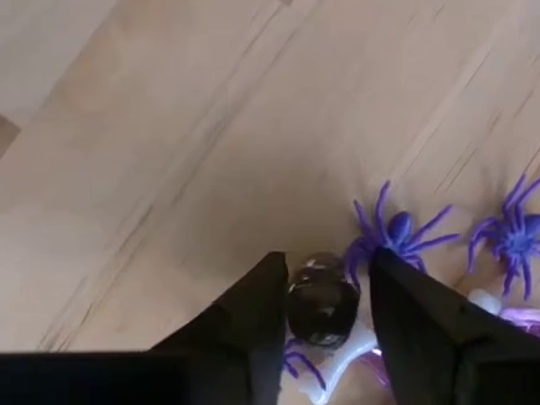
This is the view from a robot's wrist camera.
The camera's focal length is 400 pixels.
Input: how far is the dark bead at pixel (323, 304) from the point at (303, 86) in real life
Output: 57 mm
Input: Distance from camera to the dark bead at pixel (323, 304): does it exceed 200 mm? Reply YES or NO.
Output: NO
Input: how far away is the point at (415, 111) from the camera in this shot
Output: 108 mm
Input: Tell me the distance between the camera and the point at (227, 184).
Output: 108 mm
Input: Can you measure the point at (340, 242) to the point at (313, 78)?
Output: 45 mm
